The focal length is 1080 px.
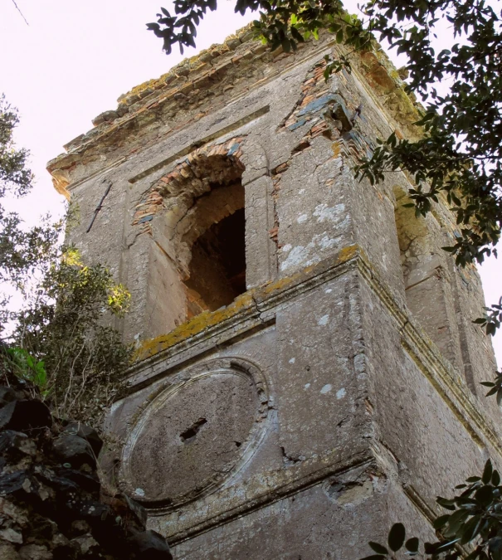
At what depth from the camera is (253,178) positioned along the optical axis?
1188cm

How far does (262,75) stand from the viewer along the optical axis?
13.6 meters

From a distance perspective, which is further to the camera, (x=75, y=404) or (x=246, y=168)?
(x=246, y=168)

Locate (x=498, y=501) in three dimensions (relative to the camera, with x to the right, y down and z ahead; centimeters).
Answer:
(128, 115, 559)

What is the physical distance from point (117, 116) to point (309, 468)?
7.90m

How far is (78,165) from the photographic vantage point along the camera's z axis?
14.7m

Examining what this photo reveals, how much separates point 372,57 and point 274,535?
7.83m

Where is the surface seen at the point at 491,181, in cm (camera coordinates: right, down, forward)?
(180, -74, 811)

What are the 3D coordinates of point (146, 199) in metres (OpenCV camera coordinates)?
(-1.27, -0.98, 13.15)

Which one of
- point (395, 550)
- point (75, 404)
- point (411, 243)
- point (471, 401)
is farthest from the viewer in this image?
point (411, 243)

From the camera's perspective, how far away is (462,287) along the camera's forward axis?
1300 cm

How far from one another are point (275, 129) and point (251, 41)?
6.59 ft

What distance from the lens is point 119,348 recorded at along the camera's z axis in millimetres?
10070

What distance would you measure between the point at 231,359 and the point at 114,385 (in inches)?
42.9

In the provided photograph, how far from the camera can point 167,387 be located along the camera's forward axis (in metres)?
10.0

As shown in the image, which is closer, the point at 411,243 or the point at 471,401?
the point at 471,401

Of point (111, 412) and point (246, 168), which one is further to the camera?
point (246, 168)

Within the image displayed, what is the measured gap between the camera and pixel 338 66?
30.0ft

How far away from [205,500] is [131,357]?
2.20 meters

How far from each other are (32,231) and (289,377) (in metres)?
3.09

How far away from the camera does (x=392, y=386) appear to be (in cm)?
891

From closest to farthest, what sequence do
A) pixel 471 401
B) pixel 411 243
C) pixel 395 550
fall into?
pixel 395 550 → pixel 471 401 → pixel 411 243

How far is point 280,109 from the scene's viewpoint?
1270cm
